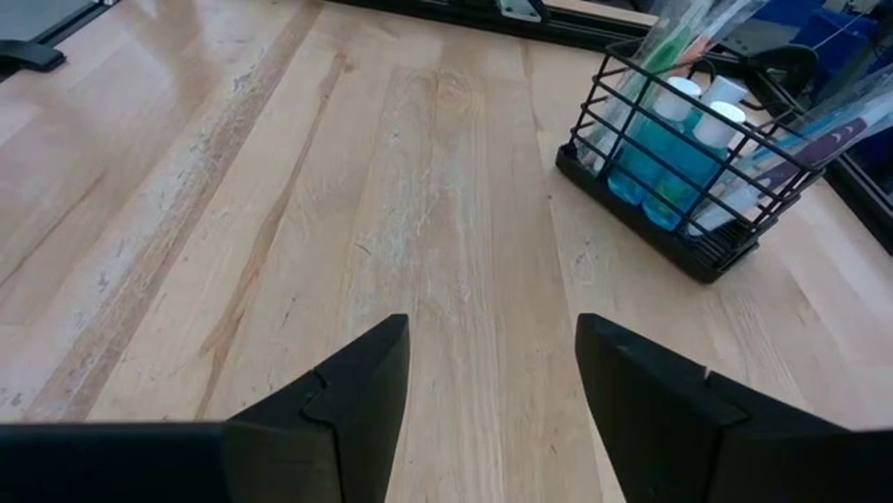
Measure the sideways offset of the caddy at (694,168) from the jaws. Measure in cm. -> Right by 15.0 cm
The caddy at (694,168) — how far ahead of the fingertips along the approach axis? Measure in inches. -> About 7.9 in
